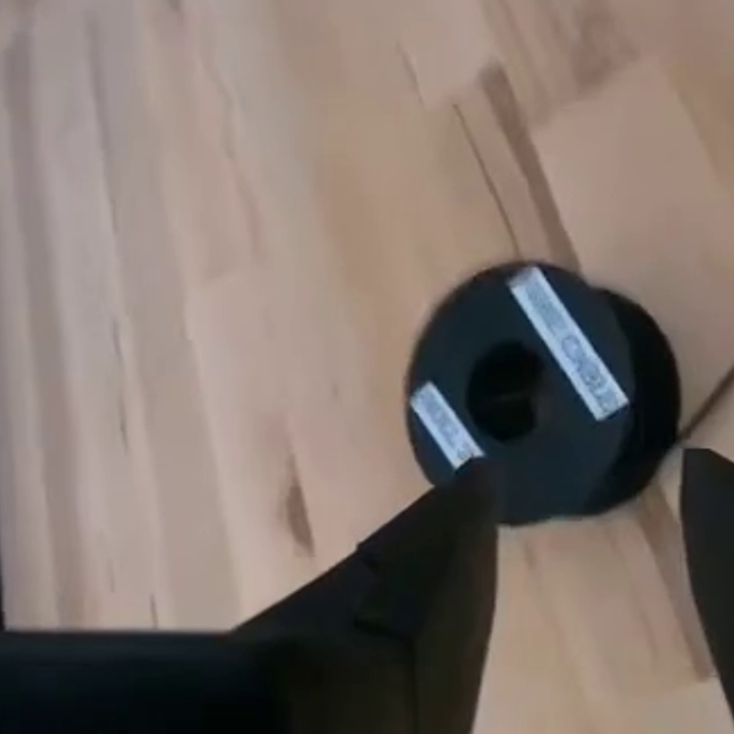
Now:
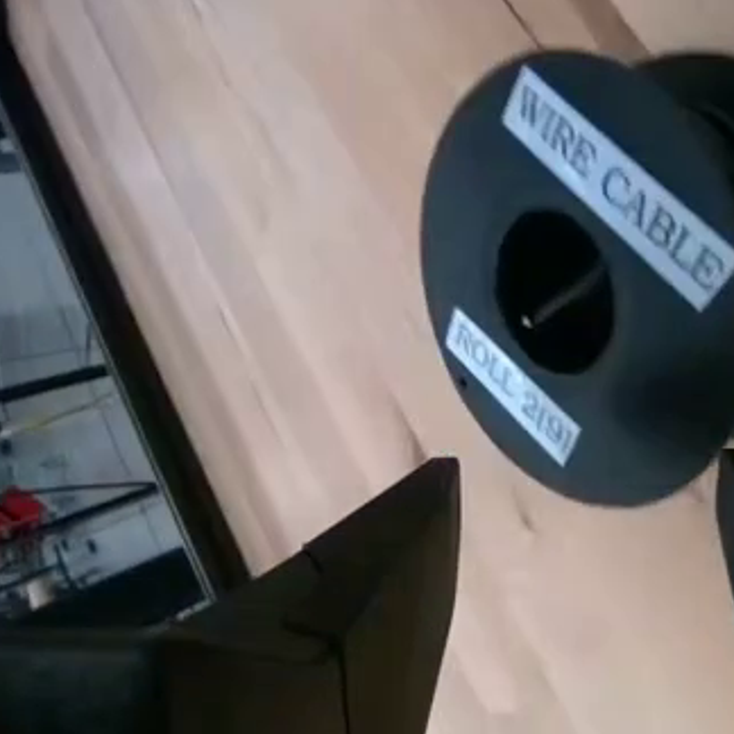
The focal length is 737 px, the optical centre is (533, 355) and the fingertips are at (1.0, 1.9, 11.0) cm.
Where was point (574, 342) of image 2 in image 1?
[505, 423]
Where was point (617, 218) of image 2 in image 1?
[567, 363]
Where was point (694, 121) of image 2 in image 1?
[621, 327]
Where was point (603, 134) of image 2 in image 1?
[571, 317]
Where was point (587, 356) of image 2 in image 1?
[514, 433]
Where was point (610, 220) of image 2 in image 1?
[562, 363]
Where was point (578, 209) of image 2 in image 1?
[544, 352]
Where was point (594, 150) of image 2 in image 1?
[564, 324]
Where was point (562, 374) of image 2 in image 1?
[495, 439]
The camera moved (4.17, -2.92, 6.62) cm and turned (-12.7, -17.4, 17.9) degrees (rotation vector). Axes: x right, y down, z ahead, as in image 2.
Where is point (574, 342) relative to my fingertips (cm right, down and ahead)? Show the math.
Match in image 1: (505, 423)
Lens distortion: small
Corrected for the turn = (505, 423) rotated by (12.7, 17.4, -17.9) degrees = (728, 229)
Disparity in x = 728 - 574 = 154 px
Pixels from centre = 728 - 533 = 195 px
Depth = (focal length * move right - pixels from centre * move ahead) / disparity = (737 * 4.17 - 195 * 6.62) / 154 = (3073.29 - 1290.9) / 154 = 1782.39 / 154 = 11.6 cm
Right of the camera = (x - centre x) * depth / focal length = (574 - 533) * 11.6 / 737 = 0.6 cm
Down from the camera = (y - centre y) * depth / focal length = (342 - 355) * 11.6 / 737 = -0.2 cm
From the fingertips = (right, down, depth) - fingertips = (0.6, -0.2, 11.6) - (1.0, 1.9, 11.0) = (-0.4, -2.1, 0.6) cm
Is that point where the fingertips would close? maybe
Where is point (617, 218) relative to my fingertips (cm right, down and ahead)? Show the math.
Match in image 1: (567, 363)
Lens distortion: small
Corrected for the turn = (567, 363) rotated by (12.7, 17.4, -17.9) degrees = (777, 145)
Disparity in x = 777 - 617 = 160 px
Pixels from centre = 777 - 533 = 244 px
Depth = (focal length * move right - pixels from centre * move ahead) / disparity = (737 * 4.17 - 244 * 6.62) / 160 = (3073.29 - 1615.28) / 160 = 1458.01 / 160 = 9.1 cm
Right of the camera = (x - centre x) * depth / focal length = (617 - 533) * 9.1 / 737 = 1.0 cm
Down from the camera = (y - centre y) * depth / focal length = (218 - 355) * 9.1 / 737 = -1.7 cm
From the fingertips = (right, down, depth) - fingertips = (1.0, -1.7, 9.1) - (1.0, 1.9, 11.0) = (0.0, -3.6, -1.9) cm
Is that point where the fingertips would close? no
